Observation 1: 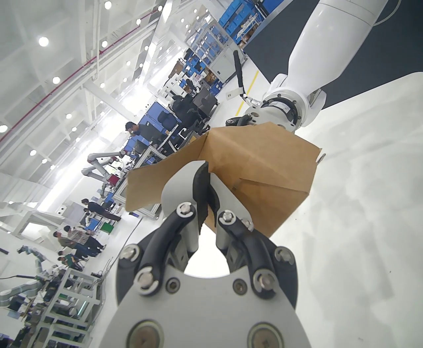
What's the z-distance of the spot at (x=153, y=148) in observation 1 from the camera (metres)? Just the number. 3.14
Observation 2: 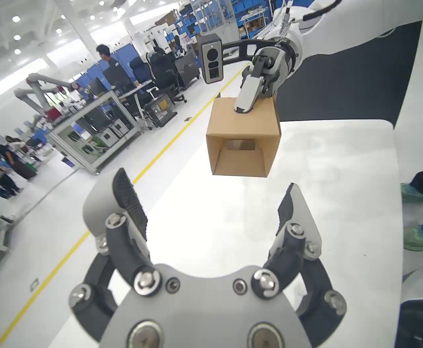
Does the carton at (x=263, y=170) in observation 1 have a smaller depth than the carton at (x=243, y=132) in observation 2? yes
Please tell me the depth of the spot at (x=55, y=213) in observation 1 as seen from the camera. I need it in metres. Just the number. 5.48
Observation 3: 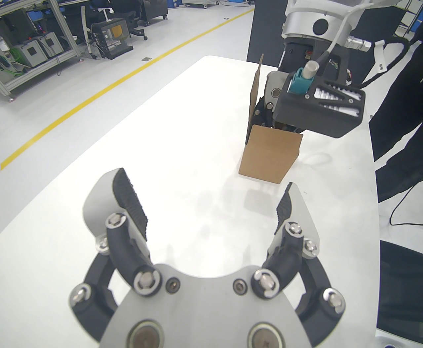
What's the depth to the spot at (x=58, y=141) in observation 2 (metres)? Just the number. 2.15
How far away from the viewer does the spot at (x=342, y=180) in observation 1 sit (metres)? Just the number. 0.30
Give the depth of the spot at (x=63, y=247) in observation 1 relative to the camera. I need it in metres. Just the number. 4.86
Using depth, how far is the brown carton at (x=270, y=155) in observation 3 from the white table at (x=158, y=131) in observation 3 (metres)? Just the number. 0.27
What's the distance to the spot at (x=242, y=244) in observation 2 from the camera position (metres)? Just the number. 0.34
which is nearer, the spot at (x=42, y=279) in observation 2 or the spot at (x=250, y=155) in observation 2 spot at (x=250, y=155) in observation 2
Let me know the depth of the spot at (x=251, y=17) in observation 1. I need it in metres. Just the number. 4.84
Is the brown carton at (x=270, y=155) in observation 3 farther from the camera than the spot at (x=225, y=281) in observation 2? yes
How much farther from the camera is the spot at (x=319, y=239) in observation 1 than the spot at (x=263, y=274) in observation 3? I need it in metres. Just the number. 0.22
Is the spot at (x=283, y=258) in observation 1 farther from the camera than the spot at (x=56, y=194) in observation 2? no
